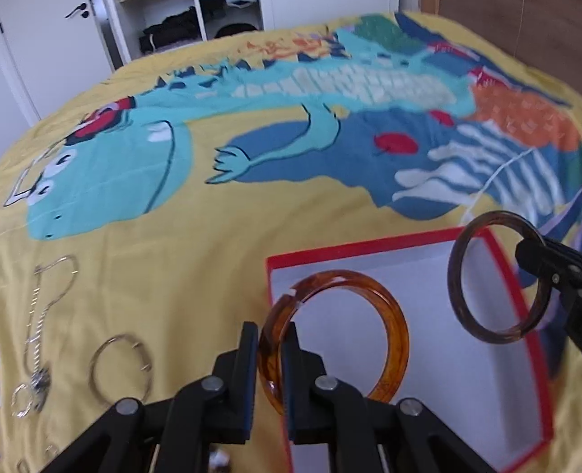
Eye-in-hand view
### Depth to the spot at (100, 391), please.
About 6.6 inches.

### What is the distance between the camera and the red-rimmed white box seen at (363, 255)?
About 8.4 inches.

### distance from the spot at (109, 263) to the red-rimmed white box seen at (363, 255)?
About 9.7 inches.

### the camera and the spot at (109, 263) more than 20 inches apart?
No.

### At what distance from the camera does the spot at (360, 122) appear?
About 14.6 inches.

